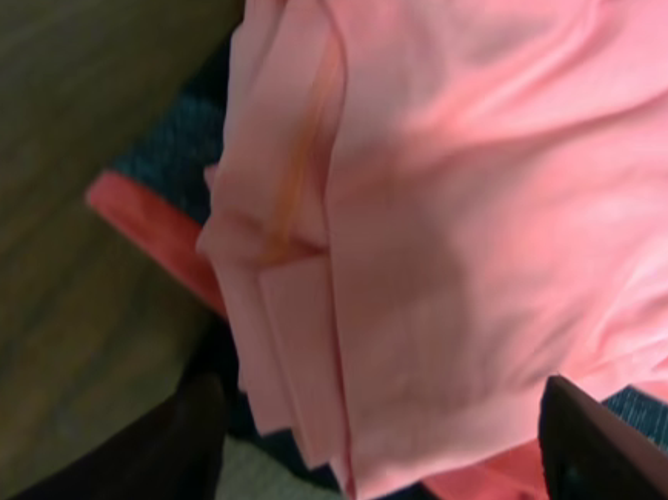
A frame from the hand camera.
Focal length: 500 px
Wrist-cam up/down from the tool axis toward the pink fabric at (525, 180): up
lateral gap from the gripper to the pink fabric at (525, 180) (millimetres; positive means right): 39
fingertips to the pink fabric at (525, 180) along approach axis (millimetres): 59
